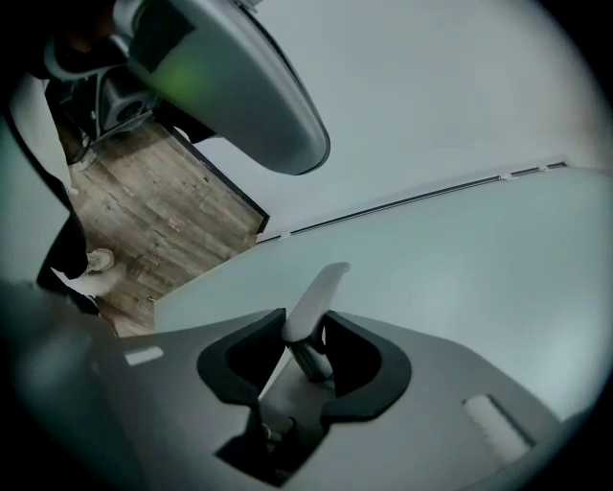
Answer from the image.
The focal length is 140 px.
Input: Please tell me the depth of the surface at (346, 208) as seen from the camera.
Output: Roughly 767 mm.
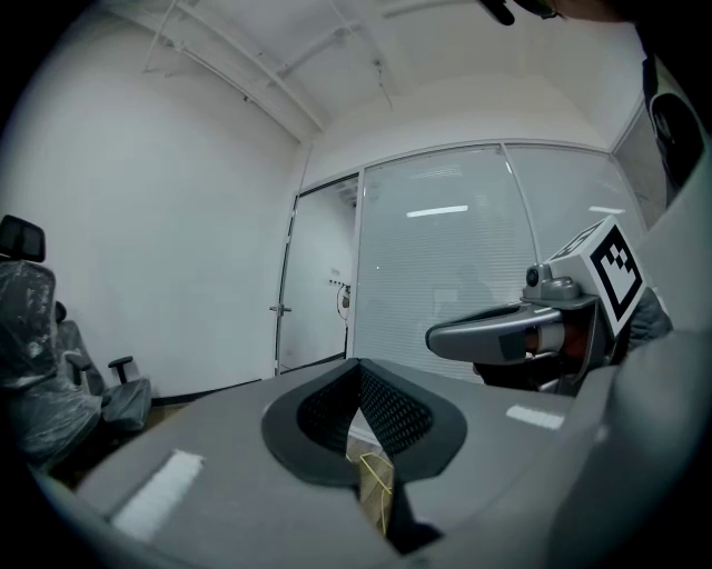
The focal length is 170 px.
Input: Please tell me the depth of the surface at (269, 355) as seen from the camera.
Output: Roughly 1539 mm.
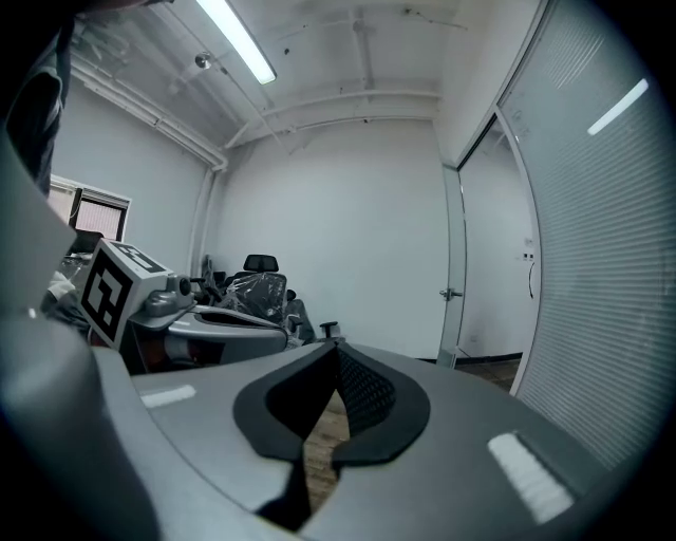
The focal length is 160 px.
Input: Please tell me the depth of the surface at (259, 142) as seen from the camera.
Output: Roughly 2082 mm.
